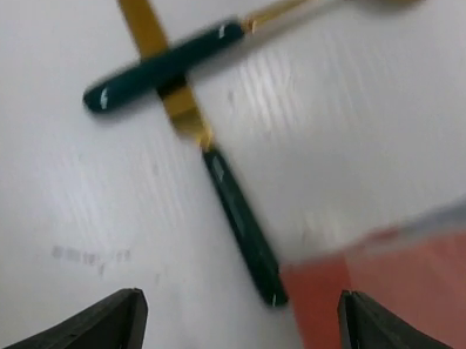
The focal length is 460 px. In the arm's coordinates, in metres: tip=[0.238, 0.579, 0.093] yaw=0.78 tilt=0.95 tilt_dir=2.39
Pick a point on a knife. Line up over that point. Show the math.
Knife: at (242, 227)
Spot straight below the gripper: (256, 294)
Error right in the picture ≈ -0.006 m
Error up in the picture ≈ 0.031 m
Picture right, in the arm's axes = (cos(yaw), sin(yaw)) = (cos(0.78), sin(0.78)) = (0.711, 0.703)
Picture up, in the arm's axes = (-sin(yaw), cos(yaw)) = (-0.703, 0.711)
Move = error right · picture right + error up · picture up = -0.006 · (0.711, 0.703) + 0.031 · (-0.703, 0.711) = (-0.026, 0.018) m
Goal = tip + move = (0.238, 0.579) + (-0.026, 0.018) = (0.212, 0.597) m
Distance to move = √((-0.026)² + 0.018²) = 0.032 m
Already lined up (within 0.02 m)? 0.032 ≥ 0.02, so no
